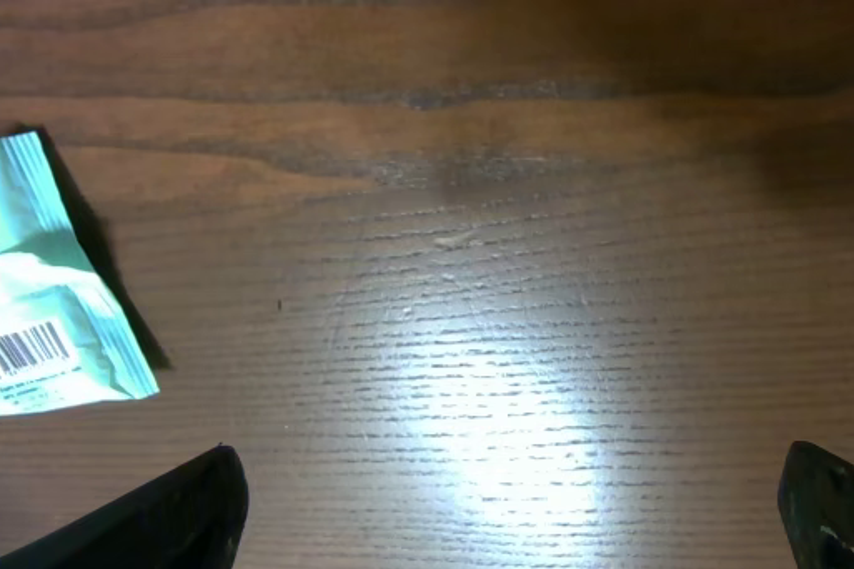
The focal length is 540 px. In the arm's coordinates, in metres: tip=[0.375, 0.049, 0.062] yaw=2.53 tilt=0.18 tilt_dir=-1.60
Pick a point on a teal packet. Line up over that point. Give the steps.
Teal packet: at (59, 351)
Spot straight below the gripper: (527, 344)
Offset right in the image ≈ -0.146 m
Offset up in the image ≈ -0.003 m
Image right, in the arm's axes = (cos(yaw), sin(yaw)) = (cos(2.53), sin(2.53)) = (-0.819, 0.574)
Image up, in the arm's axes = (-sin(yaw), cos(yaw)) = (-0.574, -0.819)
Move = offset right × image right + offset up × image up = -0.146 × (-0.819, 0.574) + (-0.003) × (-0.574, -0.819) = (0.121, -0.081) m
Goal = tip + move = (0.375, 0.049) + (0.121, -0.081) = (0.496, -0.032) m
Distance to move = √(0.121² + (-0.081)²) = 0.146 m
Already lined up (within 0.02 m)? 0.146 ≥ 0.02, so no
